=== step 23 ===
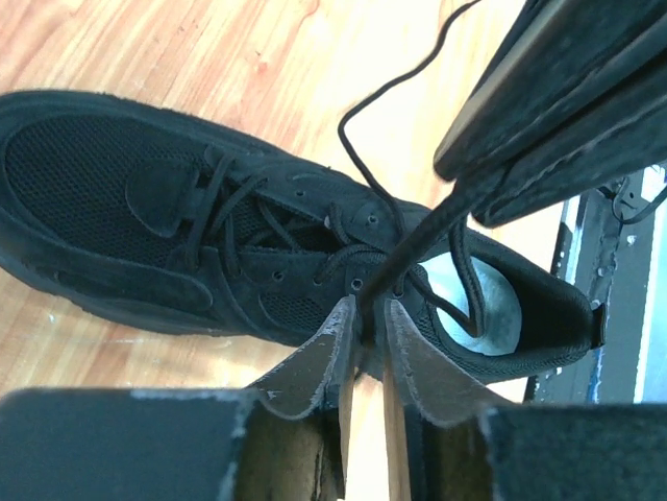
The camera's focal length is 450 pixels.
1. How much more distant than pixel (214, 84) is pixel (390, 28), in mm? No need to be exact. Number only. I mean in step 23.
56
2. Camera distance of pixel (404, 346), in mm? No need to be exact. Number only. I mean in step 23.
101
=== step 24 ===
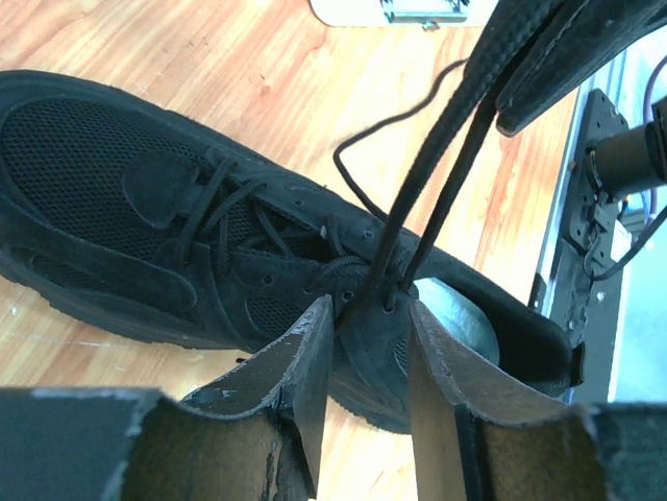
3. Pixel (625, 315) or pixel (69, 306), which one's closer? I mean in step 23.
pixel (69, 306)
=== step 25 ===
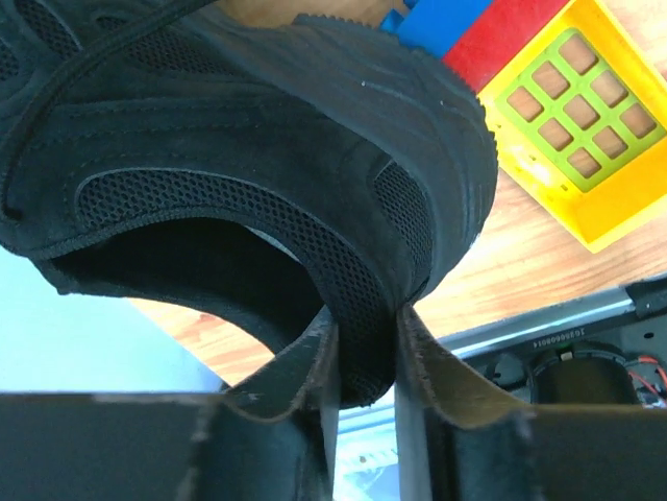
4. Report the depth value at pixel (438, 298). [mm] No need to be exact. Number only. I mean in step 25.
283
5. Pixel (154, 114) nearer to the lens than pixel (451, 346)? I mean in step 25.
yes
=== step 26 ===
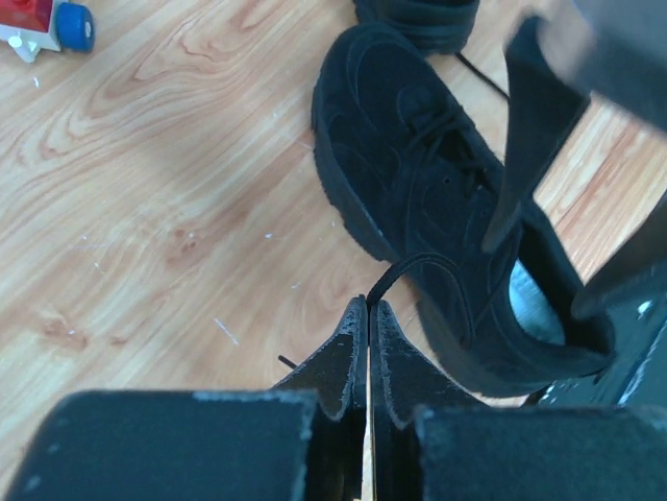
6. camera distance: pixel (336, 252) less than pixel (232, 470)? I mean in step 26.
no
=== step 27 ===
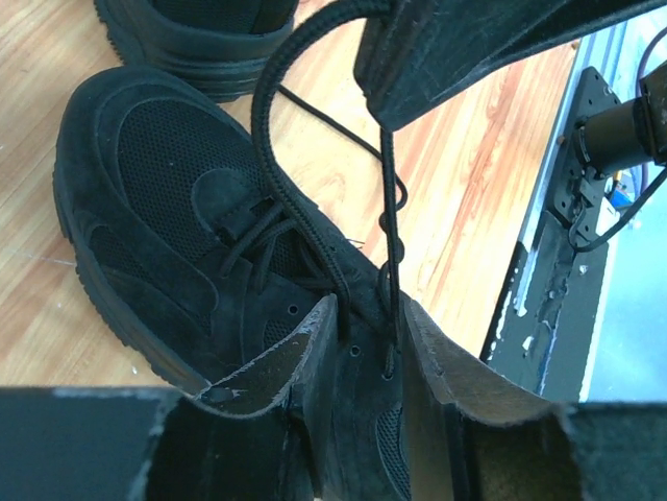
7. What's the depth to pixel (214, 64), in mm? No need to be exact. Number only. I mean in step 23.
259
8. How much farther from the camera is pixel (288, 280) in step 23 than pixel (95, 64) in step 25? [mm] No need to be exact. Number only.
58
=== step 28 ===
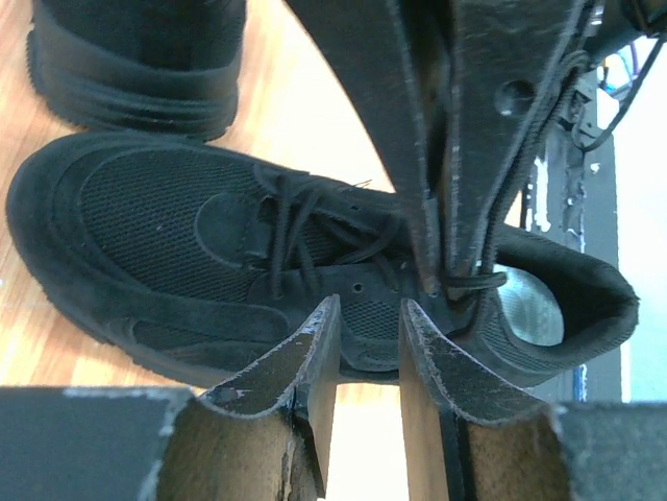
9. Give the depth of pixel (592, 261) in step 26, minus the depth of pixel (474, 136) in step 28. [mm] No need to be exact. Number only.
280
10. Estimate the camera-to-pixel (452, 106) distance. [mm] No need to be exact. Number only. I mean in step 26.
281
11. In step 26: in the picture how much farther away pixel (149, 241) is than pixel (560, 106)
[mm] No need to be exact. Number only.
202
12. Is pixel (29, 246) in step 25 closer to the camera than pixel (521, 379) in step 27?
yes
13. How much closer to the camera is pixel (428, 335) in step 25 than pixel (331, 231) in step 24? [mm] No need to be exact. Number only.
61
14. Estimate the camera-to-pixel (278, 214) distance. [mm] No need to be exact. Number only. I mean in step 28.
171
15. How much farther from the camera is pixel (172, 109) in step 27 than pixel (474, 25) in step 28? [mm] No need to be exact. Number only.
115
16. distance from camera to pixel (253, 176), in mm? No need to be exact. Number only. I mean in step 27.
196
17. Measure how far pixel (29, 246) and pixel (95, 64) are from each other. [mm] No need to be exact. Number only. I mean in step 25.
46
